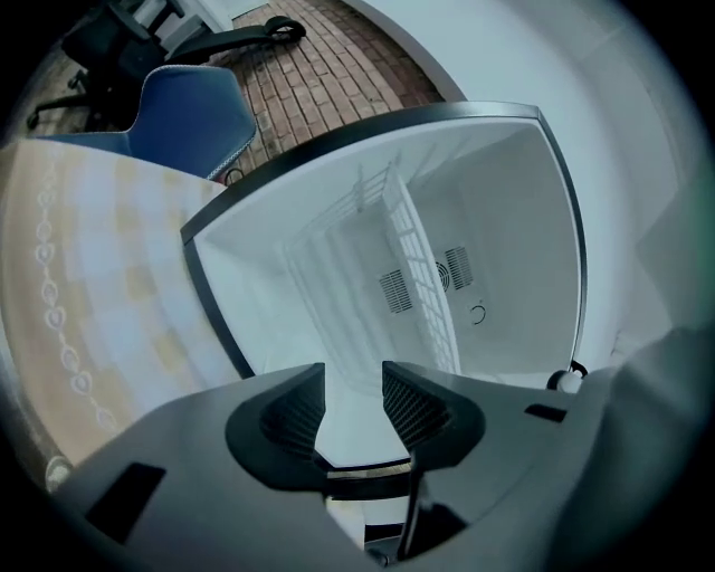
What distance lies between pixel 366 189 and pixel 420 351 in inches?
13.79

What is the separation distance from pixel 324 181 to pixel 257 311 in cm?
17.8

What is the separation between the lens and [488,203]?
9.66 inches

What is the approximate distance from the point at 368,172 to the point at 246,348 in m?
0.232

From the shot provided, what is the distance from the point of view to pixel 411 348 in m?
0.363

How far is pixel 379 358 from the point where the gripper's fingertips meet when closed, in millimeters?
294

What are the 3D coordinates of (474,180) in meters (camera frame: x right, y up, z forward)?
(0.216, 0.191, 0.245)

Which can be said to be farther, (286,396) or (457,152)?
(457,152)

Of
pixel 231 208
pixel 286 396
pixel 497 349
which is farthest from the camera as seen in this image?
pixel 497 349

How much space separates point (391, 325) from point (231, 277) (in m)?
0.307

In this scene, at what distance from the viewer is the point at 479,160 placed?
0.610ft

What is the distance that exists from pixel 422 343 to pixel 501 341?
18.3 cm

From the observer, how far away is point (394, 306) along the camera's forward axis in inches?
13.80

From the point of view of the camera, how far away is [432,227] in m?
0.316

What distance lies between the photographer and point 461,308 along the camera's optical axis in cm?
34.1

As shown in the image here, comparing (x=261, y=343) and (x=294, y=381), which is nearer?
(x=294, y=381)

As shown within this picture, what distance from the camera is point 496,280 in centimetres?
30.1

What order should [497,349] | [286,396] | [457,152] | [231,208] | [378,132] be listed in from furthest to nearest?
[497,349], [457,152], [231,208], [378,132], [286,396]

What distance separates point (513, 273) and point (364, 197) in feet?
1.017

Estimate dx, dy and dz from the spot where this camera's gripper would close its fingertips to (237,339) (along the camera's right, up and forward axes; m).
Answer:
(-0.136, -0.006, 0.044)

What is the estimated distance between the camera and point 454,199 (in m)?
0.301

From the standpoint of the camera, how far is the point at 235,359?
170 mm

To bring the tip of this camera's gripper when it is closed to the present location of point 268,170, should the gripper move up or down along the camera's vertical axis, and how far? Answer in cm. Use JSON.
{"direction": "up", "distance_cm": 15.5}

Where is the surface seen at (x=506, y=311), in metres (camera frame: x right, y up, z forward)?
(0.325, -0.060, 0.293)

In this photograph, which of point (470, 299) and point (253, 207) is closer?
point (253, 207)

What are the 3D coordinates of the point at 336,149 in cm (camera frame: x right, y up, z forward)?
(-1.7, 11.3, 11.9)

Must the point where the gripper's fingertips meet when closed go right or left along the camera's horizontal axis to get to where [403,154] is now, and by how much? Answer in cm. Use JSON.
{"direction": "right", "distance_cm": 3.9}
